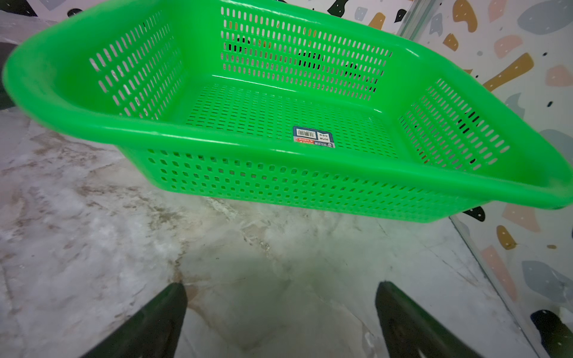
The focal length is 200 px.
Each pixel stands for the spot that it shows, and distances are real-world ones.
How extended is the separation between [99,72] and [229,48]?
6.99 inches

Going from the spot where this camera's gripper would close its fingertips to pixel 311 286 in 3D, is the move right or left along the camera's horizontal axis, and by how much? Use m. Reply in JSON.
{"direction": "right", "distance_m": 0.022}

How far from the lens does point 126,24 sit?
0.530 feet

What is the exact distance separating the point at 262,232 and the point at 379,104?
282mm

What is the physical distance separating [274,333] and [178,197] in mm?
126

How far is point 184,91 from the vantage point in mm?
257

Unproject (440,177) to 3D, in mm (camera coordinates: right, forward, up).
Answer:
(99, 125, 0)

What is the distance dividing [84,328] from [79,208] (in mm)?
83

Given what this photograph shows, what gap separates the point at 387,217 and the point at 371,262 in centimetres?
4.6

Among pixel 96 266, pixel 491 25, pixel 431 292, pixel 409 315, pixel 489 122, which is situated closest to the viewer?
pixel 409 315

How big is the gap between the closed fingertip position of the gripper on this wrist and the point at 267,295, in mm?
60

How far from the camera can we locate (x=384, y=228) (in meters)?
0.20

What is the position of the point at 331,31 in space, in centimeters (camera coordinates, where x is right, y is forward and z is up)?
(6.4, 26.2, 17.8)

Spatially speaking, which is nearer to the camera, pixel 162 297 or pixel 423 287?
pixel 162 297

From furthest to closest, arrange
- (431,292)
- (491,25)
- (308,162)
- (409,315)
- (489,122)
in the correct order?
(491,25), (489,122), (431,292), (308,162), (409,315)

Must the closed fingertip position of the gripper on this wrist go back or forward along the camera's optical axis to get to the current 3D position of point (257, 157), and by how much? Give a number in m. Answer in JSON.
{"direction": "forward", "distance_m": 0.017}

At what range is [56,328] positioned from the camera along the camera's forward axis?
0.11m

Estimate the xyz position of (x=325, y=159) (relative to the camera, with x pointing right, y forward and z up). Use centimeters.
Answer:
(2.5, 11.3, 1.0)

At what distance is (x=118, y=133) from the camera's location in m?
0.09

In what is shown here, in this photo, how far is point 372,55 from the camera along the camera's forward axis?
0.28m

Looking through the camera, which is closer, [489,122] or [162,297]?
[162,297]

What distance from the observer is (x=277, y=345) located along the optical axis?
130 millimetres

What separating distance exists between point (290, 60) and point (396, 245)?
25.7 centimetres

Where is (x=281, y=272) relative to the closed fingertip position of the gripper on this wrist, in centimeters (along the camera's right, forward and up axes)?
(-0.1, 6.3, -1.9)

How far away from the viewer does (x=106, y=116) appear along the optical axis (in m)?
0.10

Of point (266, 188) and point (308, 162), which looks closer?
point (308, 162)

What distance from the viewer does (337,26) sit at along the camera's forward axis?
25.9 cm
